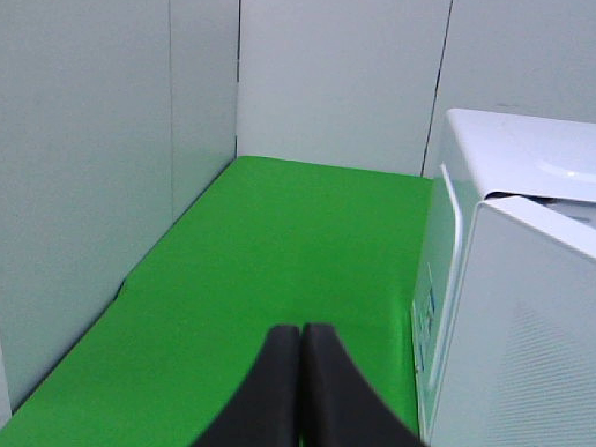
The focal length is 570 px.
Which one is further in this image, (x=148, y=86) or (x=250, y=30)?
(x=250, y=30)

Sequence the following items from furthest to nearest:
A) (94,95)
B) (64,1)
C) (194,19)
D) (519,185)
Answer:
1. (194,19)
2. (94,95)
3. (64,1)
4. (519,185)

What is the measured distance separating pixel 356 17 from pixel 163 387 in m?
0.69

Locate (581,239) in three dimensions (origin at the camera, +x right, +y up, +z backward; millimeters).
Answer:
(142, -8, -287)

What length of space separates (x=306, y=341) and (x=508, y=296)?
241 millimetres

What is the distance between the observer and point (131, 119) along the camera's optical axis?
2.160 feet

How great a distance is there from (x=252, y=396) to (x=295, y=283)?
63.2cm

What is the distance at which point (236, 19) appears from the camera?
0.99 metres

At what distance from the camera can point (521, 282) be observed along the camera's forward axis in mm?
310

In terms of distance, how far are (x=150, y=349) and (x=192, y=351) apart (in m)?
0.04

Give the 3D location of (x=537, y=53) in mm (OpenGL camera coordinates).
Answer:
(390, 277, -932)

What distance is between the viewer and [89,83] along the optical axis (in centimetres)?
56.3

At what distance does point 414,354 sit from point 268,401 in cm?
49.5

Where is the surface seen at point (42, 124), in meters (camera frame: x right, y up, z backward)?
(-0.221, 0.086, -0.497)

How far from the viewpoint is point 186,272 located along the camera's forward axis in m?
0.73

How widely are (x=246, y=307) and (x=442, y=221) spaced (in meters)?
0.28

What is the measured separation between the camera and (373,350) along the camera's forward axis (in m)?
0.60

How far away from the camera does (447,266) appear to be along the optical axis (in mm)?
416

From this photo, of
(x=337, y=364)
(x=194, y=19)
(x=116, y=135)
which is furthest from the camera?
(x=194, y=19)

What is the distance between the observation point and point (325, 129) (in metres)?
1.06

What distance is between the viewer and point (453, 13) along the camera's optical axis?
3.047 ft

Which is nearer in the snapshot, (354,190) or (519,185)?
(519,185)

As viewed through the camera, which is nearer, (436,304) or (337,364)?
(337,364)
